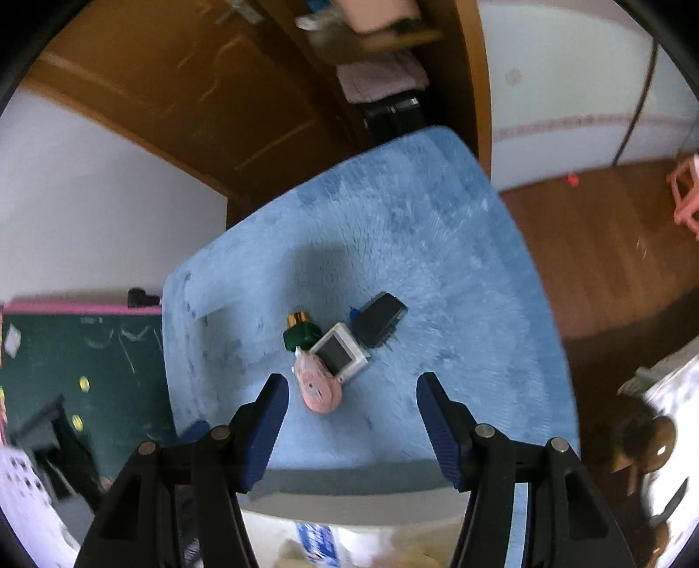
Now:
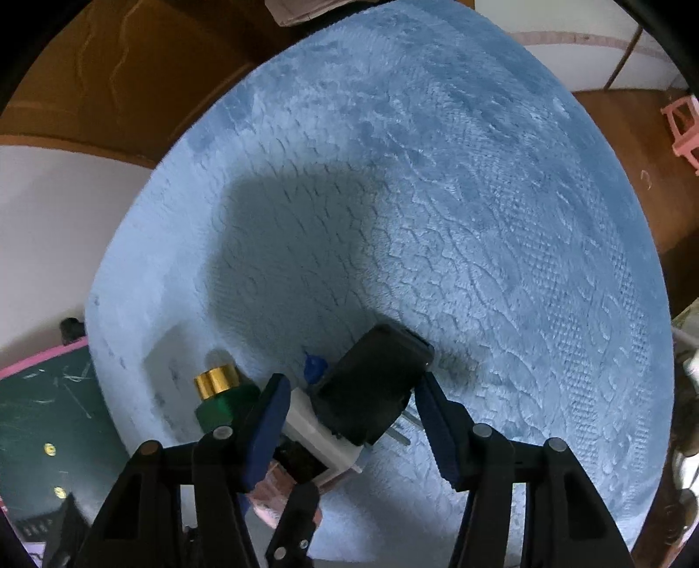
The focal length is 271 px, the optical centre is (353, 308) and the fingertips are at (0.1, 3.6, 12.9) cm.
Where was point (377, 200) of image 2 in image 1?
[392, 247]
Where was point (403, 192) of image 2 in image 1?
[403, 245]
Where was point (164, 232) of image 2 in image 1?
[267, 243]
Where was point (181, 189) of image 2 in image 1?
[291, 222]
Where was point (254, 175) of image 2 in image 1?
[339, 227]
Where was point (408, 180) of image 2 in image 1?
[406, 240]
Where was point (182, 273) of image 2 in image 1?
[275, 270]
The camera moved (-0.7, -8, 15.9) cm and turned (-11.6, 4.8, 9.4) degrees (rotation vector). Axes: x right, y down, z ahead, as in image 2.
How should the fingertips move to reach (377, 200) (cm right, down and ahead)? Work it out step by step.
Match in image 1: (392, 247)
Lens distortion: too large to triangulate
Depth: about 11.7 cm
Right of the camera: about 1.1 cm
Down from the camera: about -5.0 cm
Offset = (right, down, depth) - fingertips = (1.1, -5.0, 11.7) - (0.1, 3.6, 12.9) = (1.0, -8.6, -1.2) cm
Is that point where the fingertips would close? no
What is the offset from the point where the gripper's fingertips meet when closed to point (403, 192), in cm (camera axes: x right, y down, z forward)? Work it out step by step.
Match in image 1: (403, 245)
Lens distortion: small
With the camera's turn undone = (403, 245) rotated by (11.6, -4.8, -9.4) degrees = (366, 179)
Parallax in x = 366 - 403 = -37 px
Pixels from centre = 366 - 353 = 13 px
Depth = (focal length * move right - pixels from centre * move ahead) / parallax = (271 * (-0.7) - 13 * 15.9) / (-37) = (-189.7 - 206.7) / (-37) = -396.4 / (-37) = 10.7 cm
Right of the camera: about 2.1 cm
Down from the camera: about -4.9 cm
Offset = (right, down, depth) - fingertips = (2.1, -4.9, 10.7) - (0.1, 3.6, 12.9) = (2.0, -8.5, -2.2) cm
Is that point where the fingertips would close? no
